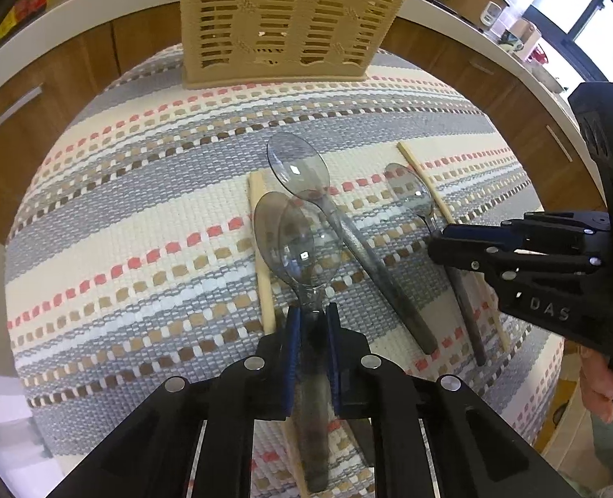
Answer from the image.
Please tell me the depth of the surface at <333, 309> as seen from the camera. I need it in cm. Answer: 11.5 cm.
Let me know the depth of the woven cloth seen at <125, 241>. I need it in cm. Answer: 12.5 cm.
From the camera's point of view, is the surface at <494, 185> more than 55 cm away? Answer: No.
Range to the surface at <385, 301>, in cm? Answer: 14.7 cm.
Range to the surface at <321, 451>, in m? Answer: 0.107 m.
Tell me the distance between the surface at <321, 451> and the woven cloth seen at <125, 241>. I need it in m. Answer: 0.163 m.
